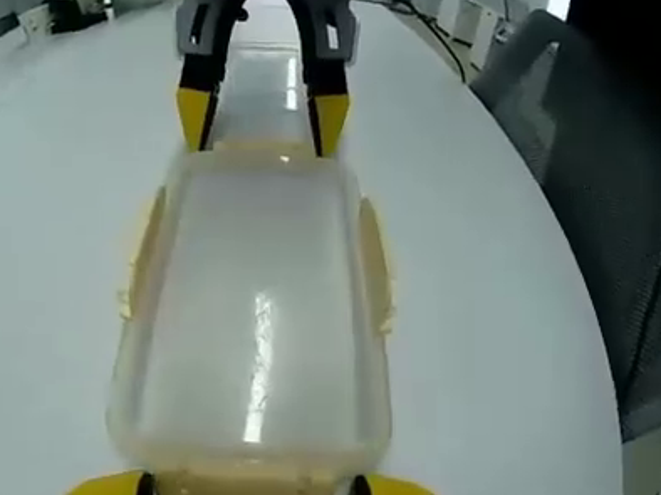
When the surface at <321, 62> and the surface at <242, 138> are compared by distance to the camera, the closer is the surface at <321, 62>.
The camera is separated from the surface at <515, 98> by 37.8 cm.
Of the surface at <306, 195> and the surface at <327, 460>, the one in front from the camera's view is the surface at <327, 460>.
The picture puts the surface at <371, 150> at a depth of 25.6 cm.
